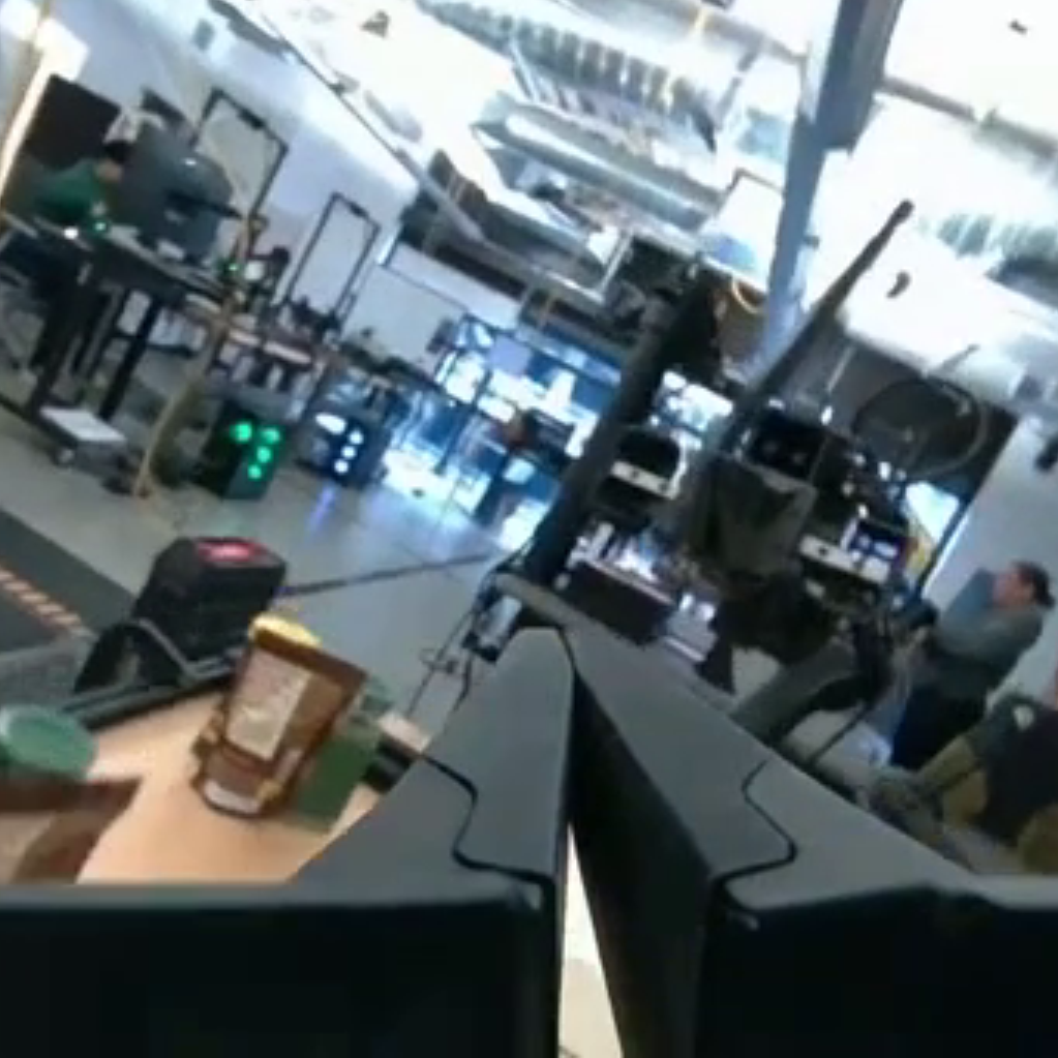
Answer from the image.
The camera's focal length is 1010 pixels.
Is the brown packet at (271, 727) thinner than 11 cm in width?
yes
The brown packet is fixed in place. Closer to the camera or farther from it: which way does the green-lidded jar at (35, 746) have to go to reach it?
farther
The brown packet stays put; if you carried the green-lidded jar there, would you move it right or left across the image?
right
